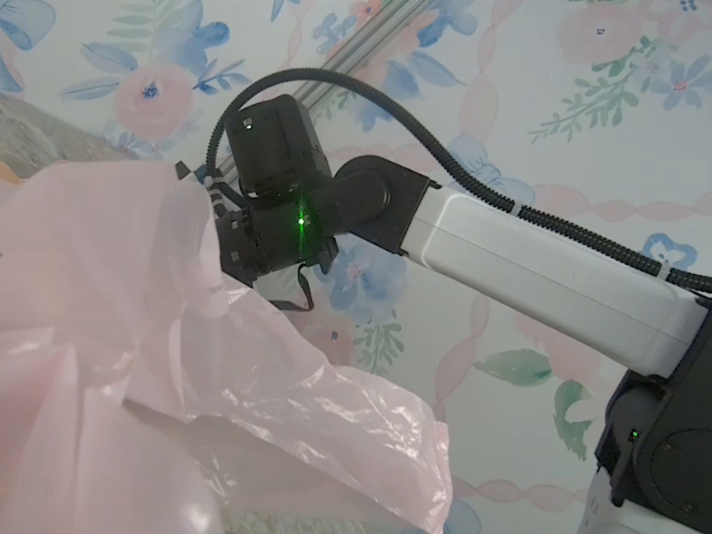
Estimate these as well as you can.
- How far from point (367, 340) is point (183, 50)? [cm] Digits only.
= 48.6
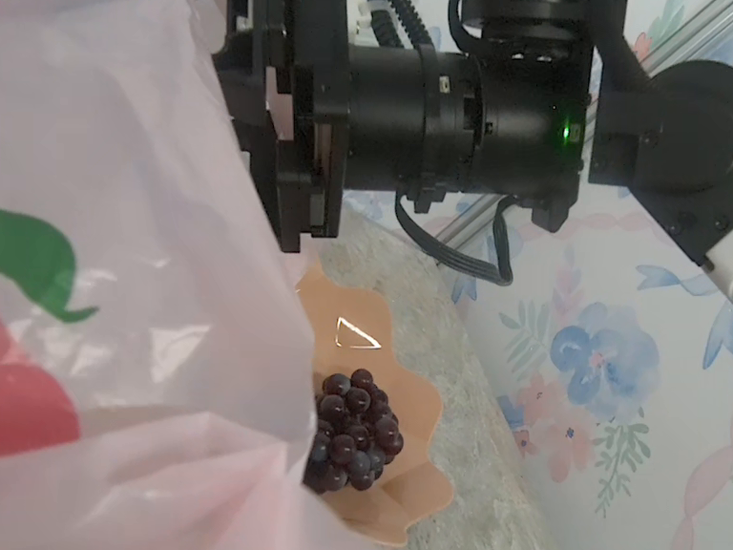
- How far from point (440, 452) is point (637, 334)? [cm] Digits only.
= 33.6
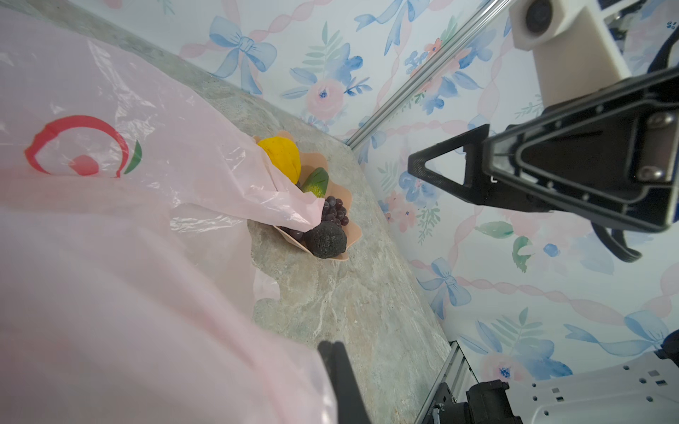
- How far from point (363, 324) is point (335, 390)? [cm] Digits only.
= 41.6
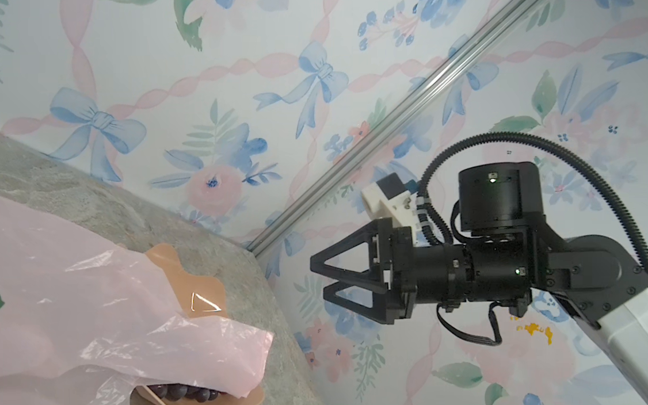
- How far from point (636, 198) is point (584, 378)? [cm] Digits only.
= 30.3
